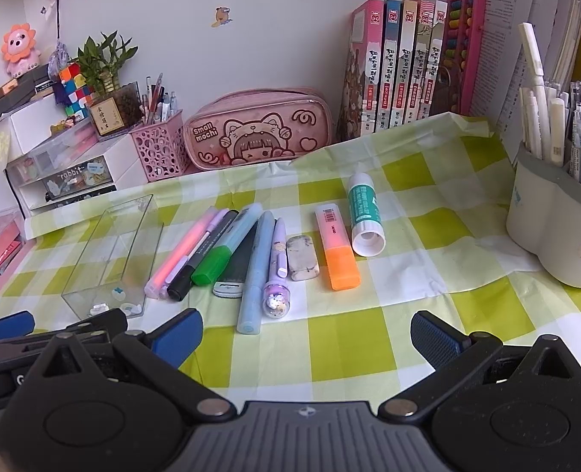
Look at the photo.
Prompt: How far does pixel x=483, y=127 sit from pixel x=578, y=282, in inches? Tell me briefly.
Response: Best guess: 8.2 inches.

Prompt: How far does pixel x=79, y=126 sit from pixel x=476, y=236, in inches? Tell me briefly.
Response: Best guess: 22.2 inches.

Prompt: How far does pixel x=495, y=62 sit from pixel x=455, y=93, in inches? Tell me briefly.
Response: Best guess: 3.5 inches.

Prompt: How much distance separates the camera from pixel x=79, y=126, in inches? Tell me briefly.
Response: It's 16.1 inches away.

Prompt: Depth reading at pixel x=476, y=236, in inches? Tell me briefly.
Response: 10.3 inches or so.

